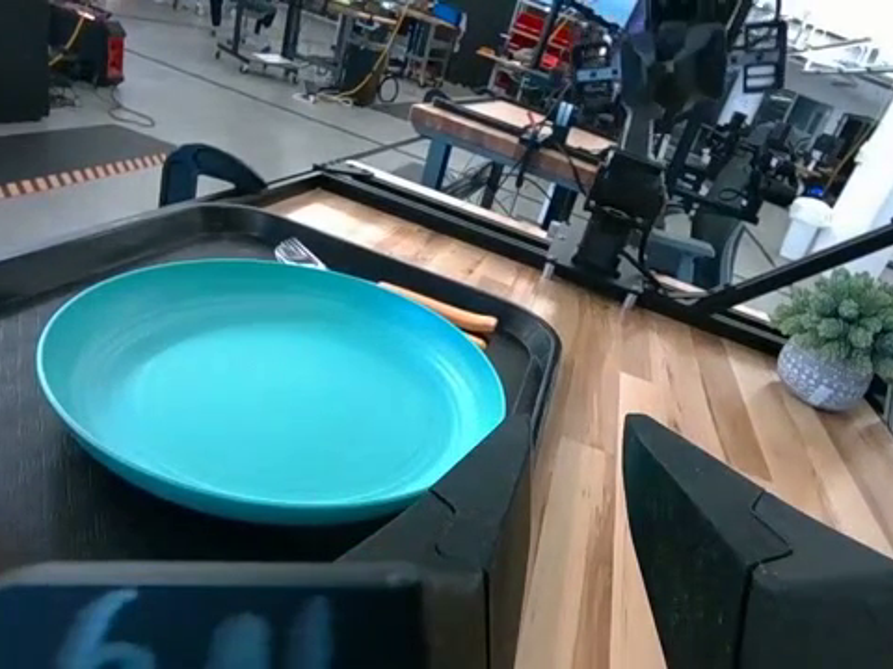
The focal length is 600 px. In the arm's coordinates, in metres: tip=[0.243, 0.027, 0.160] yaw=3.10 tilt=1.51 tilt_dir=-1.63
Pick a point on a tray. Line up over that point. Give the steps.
Tray: pixel (38, 508)
Where the gripper would land: below the image
Offset right in the image ~ -0.182 m
Offset up in the image ~ 0.114 m
Image right, in the arm's axes = (cos(yaw), sin(yaw)) = (cos(3.10), sin(3.10)) = (-0.999, 0.042)
Image up, in the arm's axes = (-sin(yaw), cos(yaw)) = (-0.042, -0.999)
Move = offset right * image right + offset up * image up = -0.182 * (-0.999, 0.042) + 0.114 * (-0.042, -0.999) = (0.177, -0.122) m
Target = tip + move = (0.243, 0.027) + (0.177, -0.122) = (0.420, -0.095) m
Distance to move = sqrt(0.177**2 + (-0.122)**2) = 0.215 m
Lined up before the move (within 0.02 m)? 0.215 >= 0.02, so no
